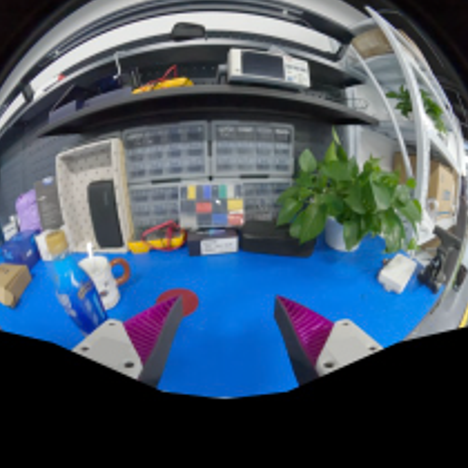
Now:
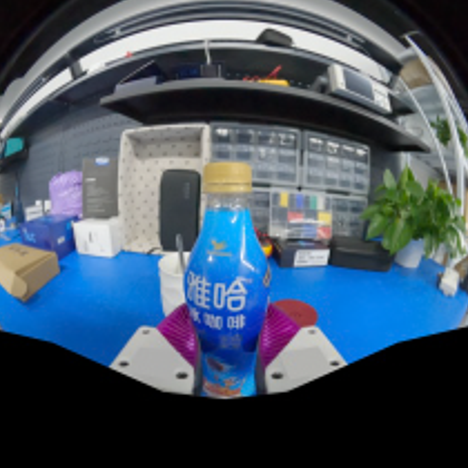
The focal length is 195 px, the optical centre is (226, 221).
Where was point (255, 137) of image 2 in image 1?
[163, 136]
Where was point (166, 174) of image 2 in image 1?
[89, 187]
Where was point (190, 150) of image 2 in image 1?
[109, 160]
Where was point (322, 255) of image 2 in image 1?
[230, 242]
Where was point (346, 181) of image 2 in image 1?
[264, 164]
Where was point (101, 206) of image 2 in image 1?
[53, 218]
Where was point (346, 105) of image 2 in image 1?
[247, 91]
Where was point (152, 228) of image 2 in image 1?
[92, 229]
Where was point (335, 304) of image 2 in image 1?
[225, 293]
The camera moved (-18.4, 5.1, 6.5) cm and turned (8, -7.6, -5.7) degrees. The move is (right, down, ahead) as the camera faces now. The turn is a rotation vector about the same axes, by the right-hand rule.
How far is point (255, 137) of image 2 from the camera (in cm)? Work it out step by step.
In image 1: (163, 136)
Lens distortion: too large to triangulate
Depth ≈ 54.0 cm
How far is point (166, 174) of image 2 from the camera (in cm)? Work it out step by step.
In image 1: (89, 187)
Lens distortion: too large to triangulate
Depth ≈ 47.6 cm
